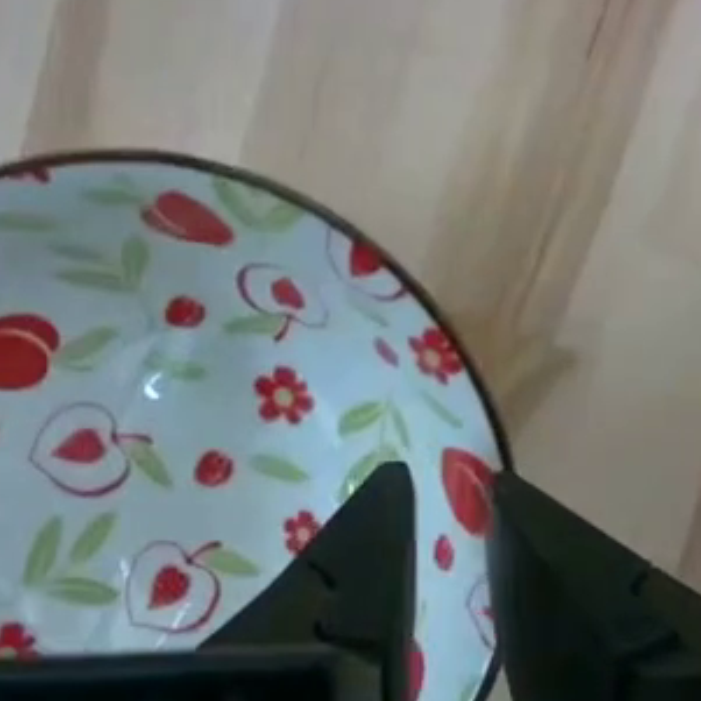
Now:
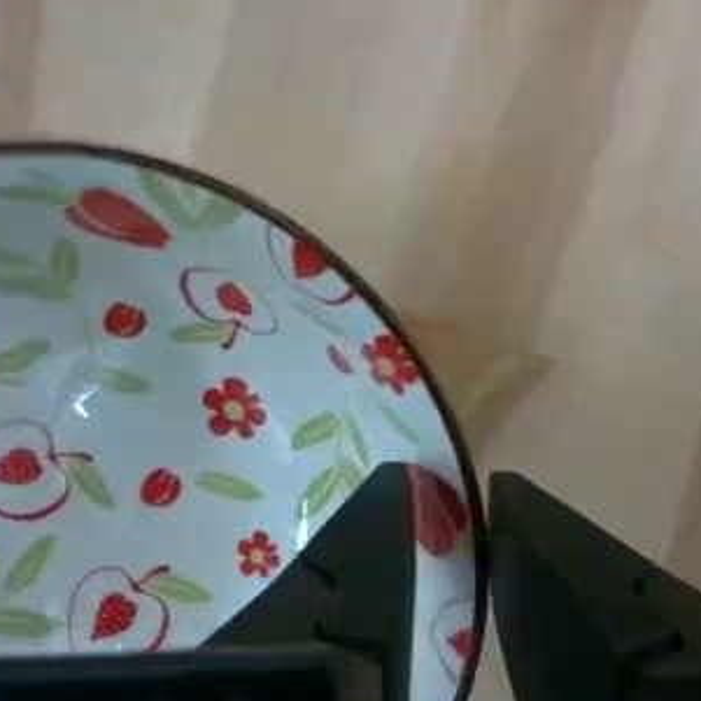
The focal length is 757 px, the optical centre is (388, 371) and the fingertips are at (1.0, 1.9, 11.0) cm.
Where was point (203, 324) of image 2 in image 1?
[258, 317]
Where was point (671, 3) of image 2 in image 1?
[699, 8]
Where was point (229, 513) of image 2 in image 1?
[277, 493]
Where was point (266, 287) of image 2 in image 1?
[320, 283]
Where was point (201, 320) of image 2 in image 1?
[256, 313]
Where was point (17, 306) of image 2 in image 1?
[89, 298]
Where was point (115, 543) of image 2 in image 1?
[170, 519]
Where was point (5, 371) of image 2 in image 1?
[76, 358]
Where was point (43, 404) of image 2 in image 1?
[108, 388]
